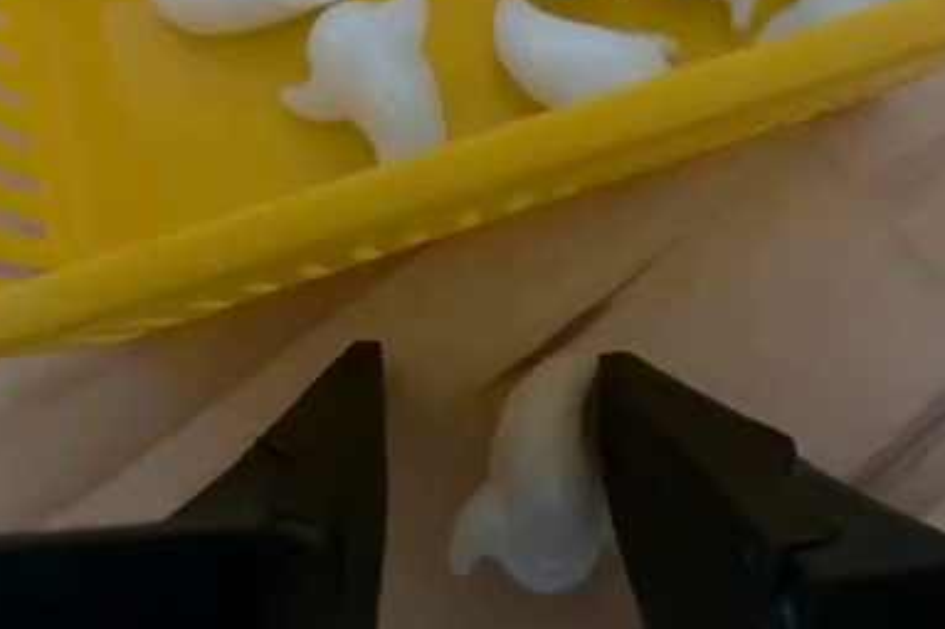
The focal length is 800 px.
Aligning the TCP with the dozen similar white ghosts at (368, 60) requires a shift to the left.
The gripper's remaining advance to be level with the dozen similar white ghosts at (368, 60) is 0.8 cm.
The depth at the small white ghost trinket at (529, 477) is 9.7 cm.
